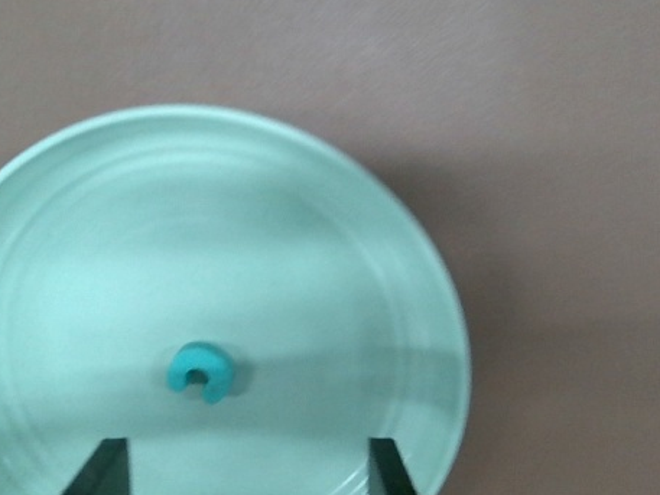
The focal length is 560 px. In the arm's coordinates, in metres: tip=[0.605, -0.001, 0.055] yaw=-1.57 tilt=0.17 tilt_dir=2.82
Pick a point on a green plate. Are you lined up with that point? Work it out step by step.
Green plate: at (155, 230)
Spot straight below the gripper: (264, 373)
Offset right in the image ~ -0.039 m
Offset up in the image ~ 0.057 m
Image right, in the arm's axes = (cos(yaw), sin(yaw)) = (cos(-1.57), sin(-1.57)) = (0.001, -1.000)
Image up, in the arm's axes = (-sin(yaw), cos(yaw)) = (1.000, 0.001)
Move = offset right * image right + offset up * image up = -0.039 * (0.001, -1.000) + 0.057 * (1.000, 0.001) = (0.057, 0.039) m
Target = tip + move = (0.605, -0.001) + (0.057, 0.039) = (0.662, 0.038) m
Distance to move = sqrt(0.057**2 + 0.039**2) = 0.069 m
Lined up (within 0.02 m)? 0.069 >= 0.02, so no
